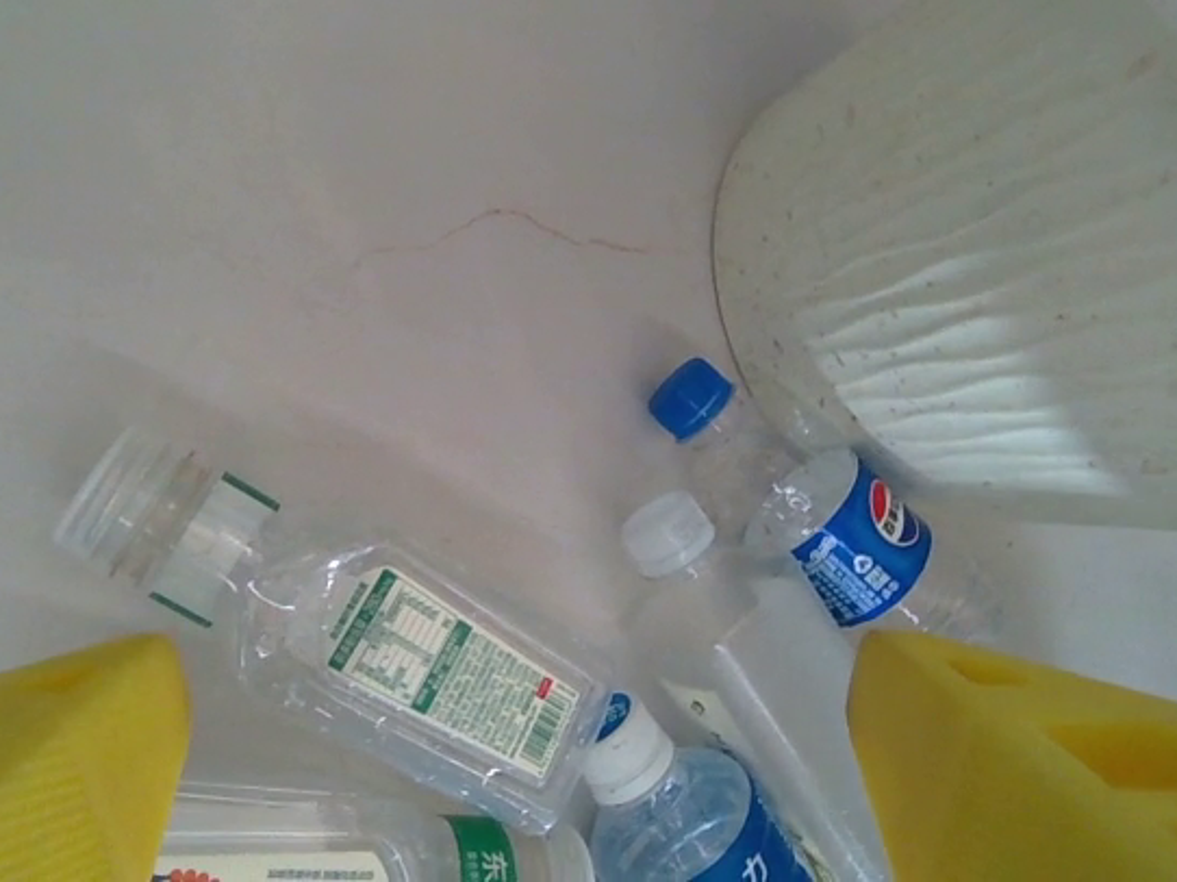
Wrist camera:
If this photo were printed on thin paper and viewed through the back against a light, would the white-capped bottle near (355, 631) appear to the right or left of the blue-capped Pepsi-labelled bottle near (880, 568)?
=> right
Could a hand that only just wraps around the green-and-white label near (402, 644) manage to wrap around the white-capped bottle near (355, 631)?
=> no
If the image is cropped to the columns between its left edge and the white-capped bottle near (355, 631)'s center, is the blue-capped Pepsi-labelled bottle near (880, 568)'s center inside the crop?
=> no
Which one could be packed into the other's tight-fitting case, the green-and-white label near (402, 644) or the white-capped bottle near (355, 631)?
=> the green-and-white label
